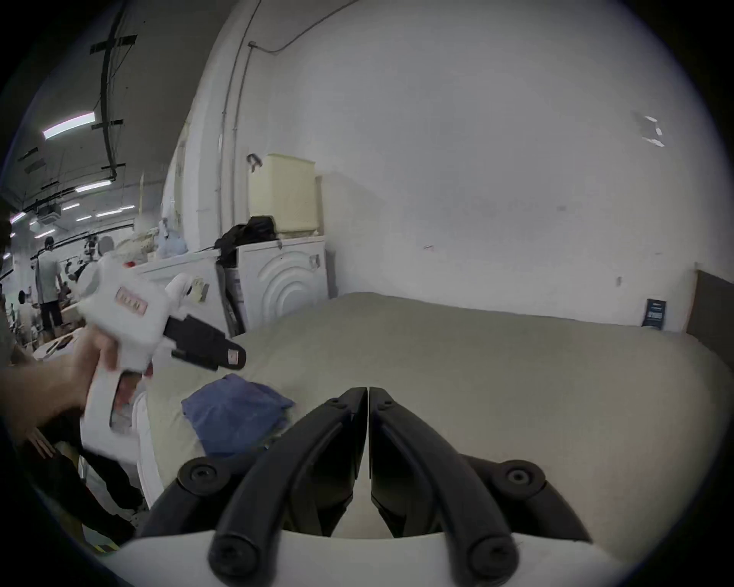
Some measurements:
Let me know whether the point at column 191, row 293 is farther from the camera than 50 cm.
1: No 2: Yes
-> 2: Yes
i need the depth for the point at column 503, row 370
1: 27.7 cm 2: 44.4 cm
-> 2: 44.4 cm
Is the point at column 239, row 283 nearer the camera than the point at column 382, row 193 is?
1: Yes 2: No
-> 1: Yes
Is the point at column 363, row 359 nearer the camera than the point at column 178, row 252 is?
1: Yes 2: No
-> 1: Yes
